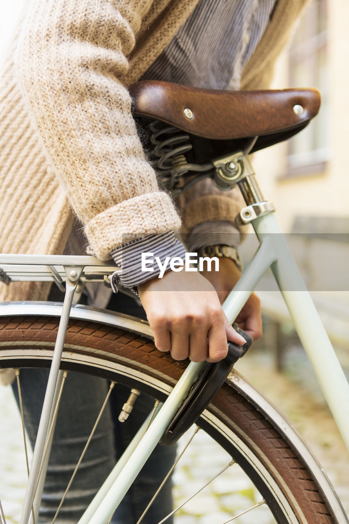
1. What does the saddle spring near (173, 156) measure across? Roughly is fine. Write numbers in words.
five centimetres
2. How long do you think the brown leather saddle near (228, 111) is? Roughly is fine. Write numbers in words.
twenty-four centimetres
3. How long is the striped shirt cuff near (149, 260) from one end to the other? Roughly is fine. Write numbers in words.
nine centimetres
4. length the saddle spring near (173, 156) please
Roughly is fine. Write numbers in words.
ten centimetres
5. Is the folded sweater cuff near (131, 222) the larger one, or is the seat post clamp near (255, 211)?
the folded sweater cuff
